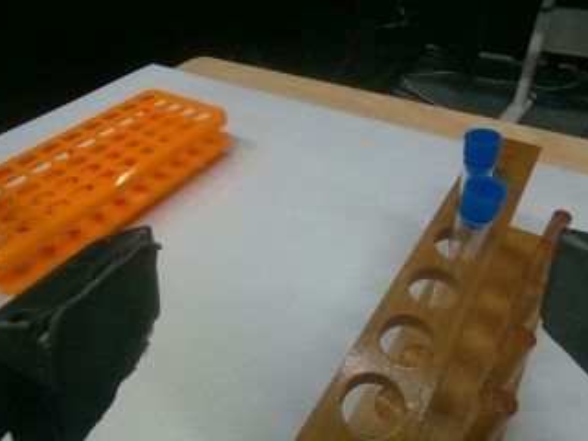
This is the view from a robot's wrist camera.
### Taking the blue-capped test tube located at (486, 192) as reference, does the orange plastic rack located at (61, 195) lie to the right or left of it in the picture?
Left

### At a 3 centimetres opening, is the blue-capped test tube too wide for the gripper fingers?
No

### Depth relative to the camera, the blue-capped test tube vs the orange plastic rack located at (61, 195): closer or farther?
Closer

